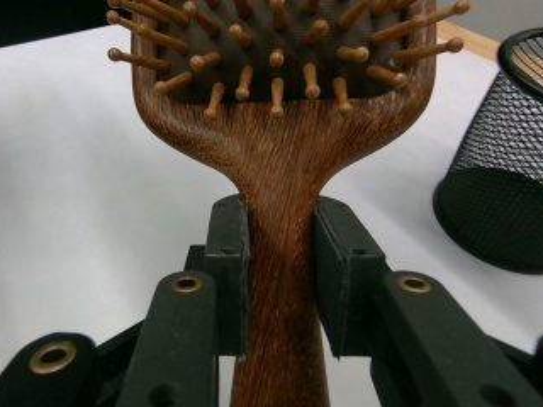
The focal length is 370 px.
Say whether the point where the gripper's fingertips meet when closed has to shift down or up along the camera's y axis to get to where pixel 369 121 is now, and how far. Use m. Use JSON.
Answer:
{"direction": "up", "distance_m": 0.028}

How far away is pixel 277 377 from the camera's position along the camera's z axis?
0.277 ft

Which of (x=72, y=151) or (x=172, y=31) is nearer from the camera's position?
(x=172, y=31)

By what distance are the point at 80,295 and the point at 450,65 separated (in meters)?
0.39

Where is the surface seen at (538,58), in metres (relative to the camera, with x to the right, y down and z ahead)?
(0.136, -0.074, 0.198)

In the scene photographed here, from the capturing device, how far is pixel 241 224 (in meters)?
0.08

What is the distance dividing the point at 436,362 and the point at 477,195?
18.0 centimetres

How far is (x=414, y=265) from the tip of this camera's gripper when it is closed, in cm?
13.2

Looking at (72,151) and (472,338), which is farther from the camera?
(72,151)

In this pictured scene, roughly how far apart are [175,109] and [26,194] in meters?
0.20

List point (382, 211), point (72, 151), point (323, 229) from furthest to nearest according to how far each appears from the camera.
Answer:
point (72, 151) → point (382, 211) → point (323, 229)

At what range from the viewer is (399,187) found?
0.842ft

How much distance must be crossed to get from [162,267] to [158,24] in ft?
0.47

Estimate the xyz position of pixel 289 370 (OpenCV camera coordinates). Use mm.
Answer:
(4, 38, 85)

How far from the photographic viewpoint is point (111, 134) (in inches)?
11.00

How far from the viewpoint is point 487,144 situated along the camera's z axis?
0.627 feet

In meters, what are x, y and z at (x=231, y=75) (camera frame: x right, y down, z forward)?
(-0.010, -0.031, 0.088)

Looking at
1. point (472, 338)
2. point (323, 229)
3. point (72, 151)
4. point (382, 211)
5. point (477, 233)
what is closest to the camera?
point (472, 338)

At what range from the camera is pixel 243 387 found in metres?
0.09

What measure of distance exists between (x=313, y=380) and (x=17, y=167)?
0.864 ft

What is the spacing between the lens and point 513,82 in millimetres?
168

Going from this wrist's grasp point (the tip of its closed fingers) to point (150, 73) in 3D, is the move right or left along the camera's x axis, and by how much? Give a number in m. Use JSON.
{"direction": "left", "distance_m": 0.031}

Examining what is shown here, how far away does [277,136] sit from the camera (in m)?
0.09

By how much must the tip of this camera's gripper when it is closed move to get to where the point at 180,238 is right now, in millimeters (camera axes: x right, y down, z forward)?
(-55, 12, 104)

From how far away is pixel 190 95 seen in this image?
8.9 cm

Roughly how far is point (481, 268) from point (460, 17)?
148.0cm
